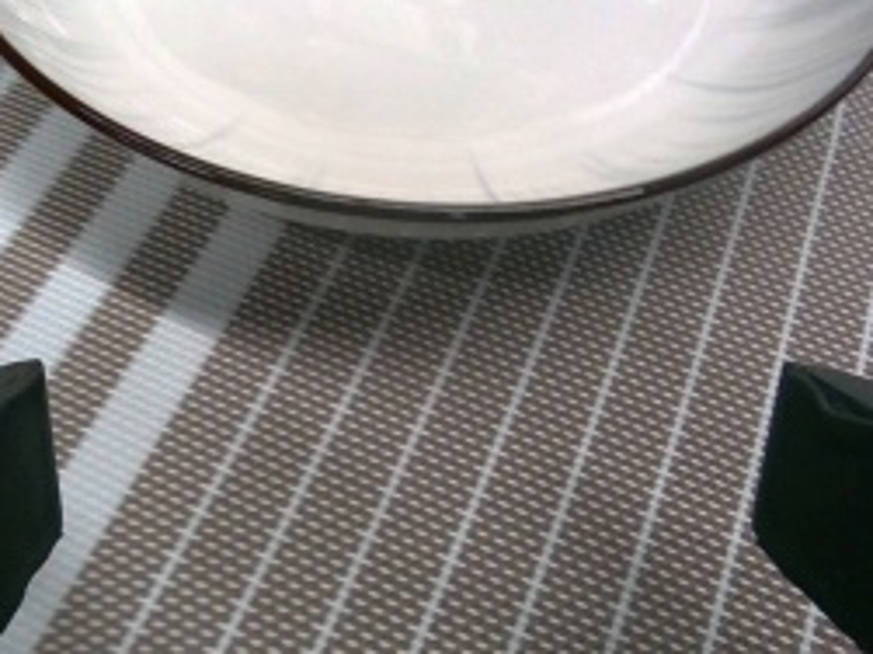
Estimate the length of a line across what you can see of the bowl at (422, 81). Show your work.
Physical size: about 12.2 cm
Opposite edges: (36, 83), (853, 83)
Apparent size = 853 - 36 = 817 px
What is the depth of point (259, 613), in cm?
11.2
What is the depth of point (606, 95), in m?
0.144
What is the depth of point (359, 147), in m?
0.138
